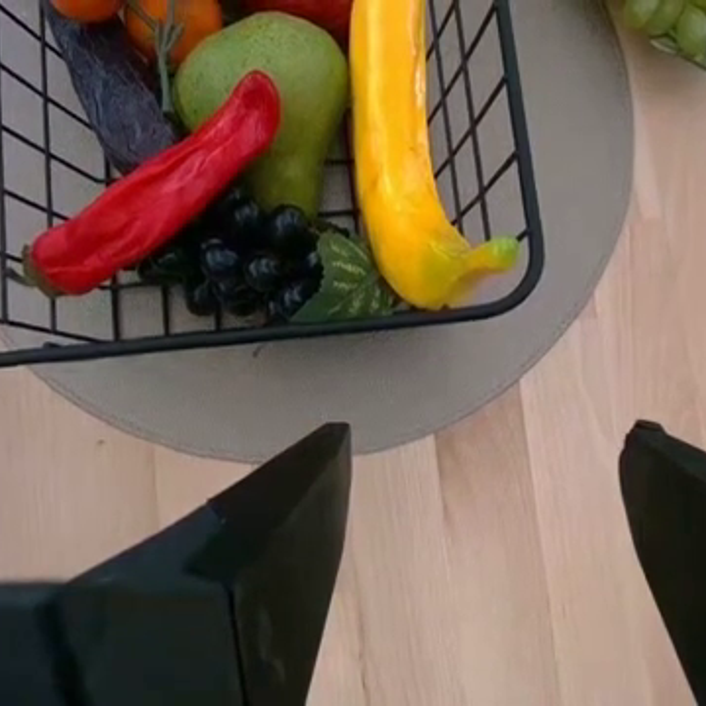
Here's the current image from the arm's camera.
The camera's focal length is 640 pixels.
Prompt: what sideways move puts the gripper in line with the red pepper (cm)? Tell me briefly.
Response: The lateral offset of the red pepper from the gripper fingertips is 12.2 cm left.

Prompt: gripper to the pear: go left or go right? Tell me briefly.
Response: The side of the gripper that the pear is on is the left.

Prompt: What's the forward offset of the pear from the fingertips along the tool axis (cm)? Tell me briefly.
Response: Looking down the gripper's axis, the fingertips are behind the pear by 20.4 cm.

